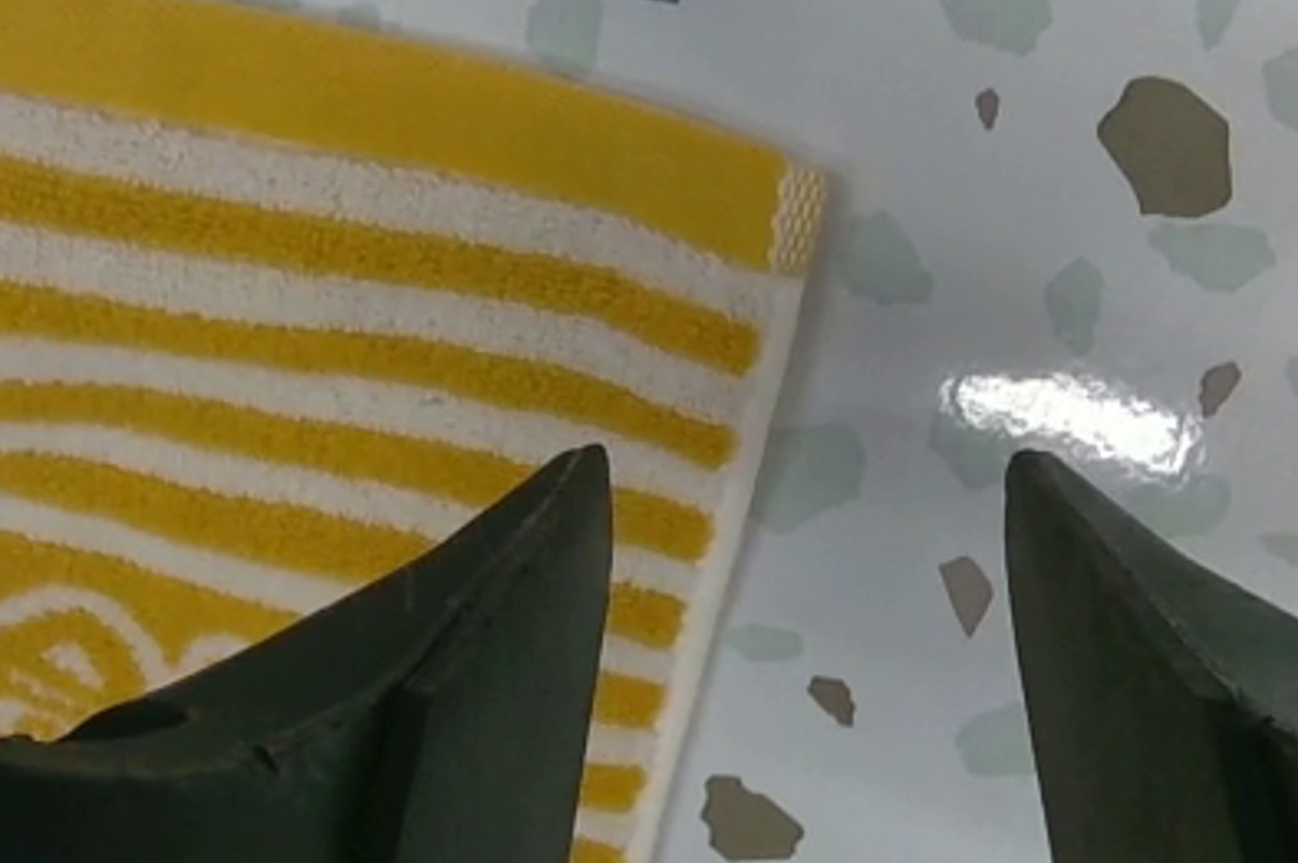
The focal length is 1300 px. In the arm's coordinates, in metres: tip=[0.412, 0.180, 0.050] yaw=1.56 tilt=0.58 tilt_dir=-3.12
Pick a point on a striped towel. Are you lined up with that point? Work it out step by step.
Striped towel: pixel (156, 307)
Where the gripper would land: (814, 373)
Offset right in the image ≈ -0.095 m
Offset up in the image ≈ 0.009 m
Image right, in the arm's axes = (cos(yaw), sin(yaw)) = (cos(1.56), sin(1.56)) = (0.011, 1.000)
Image up, in the arm's axes = (-sin(yaw), cos(yaw)) = (-1.000, 0.011)
Move = offset right × image right + offset up × image up = -0.095 × (0.011, 1.000) + 0.009 × (-1.000, 0.011) = (-0.010, -0.095) m
New position = tip + move = (0.412, 0.180) + (-0.010, -0.095) = (0.402, 0.085) m
Length of the move = √((-0.010)² + (-0.095)²) = 0.096 m
Lined up (within 0.02 m)? 0.096 ≥ 0.02, so no
